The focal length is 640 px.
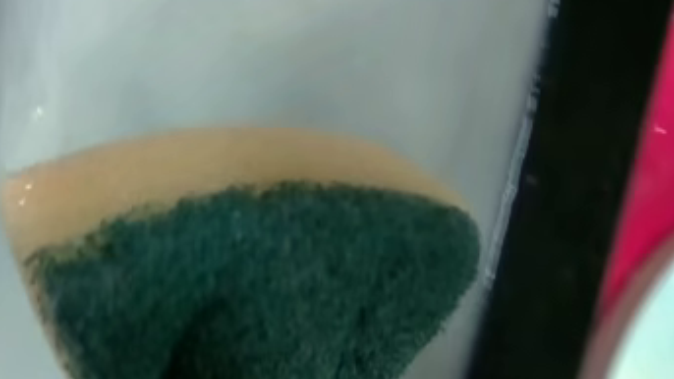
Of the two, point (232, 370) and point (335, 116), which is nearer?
point (232, 370)

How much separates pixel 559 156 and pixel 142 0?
0.409 feet

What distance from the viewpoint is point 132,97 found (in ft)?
0.533

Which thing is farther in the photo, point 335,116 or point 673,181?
point 673,181

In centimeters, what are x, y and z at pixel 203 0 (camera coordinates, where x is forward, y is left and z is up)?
(16.8, 3.5, 5.0)

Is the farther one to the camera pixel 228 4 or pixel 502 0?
pixel 502 0

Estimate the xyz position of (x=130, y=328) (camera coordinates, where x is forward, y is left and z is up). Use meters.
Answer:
(0.073, 0.024, -0.017)

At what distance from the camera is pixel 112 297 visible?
0.071m

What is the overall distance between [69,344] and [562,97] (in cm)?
16.6

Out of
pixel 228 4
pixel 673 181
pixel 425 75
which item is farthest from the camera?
pixel 673 181

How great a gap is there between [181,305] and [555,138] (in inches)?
5.93

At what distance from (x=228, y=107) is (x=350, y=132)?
3.6 centimetres

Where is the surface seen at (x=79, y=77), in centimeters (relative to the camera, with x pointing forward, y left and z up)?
(15.7, 6.5, 2.8)

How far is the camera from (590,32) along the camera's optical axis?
19.7cm

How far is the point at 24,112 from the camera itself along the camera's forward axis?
5.99 inches

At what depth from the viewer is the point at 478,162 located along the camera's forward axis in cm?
20.4

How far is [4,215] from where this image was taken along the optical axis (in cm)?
15.1

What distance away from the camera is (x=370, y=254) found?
85 millimetres

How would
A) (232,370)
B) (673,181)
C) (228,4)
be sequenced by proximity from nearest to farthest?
1. (232,370)
2. (228,4)
3. (673,181)

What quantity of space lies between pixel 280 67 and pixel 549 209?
0.289 ft

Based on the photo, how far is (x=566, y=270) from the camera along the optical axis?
0.605 feet

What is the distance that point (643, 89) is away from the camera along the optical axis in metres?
0.178

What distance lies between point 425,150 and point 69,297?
0.141 meters
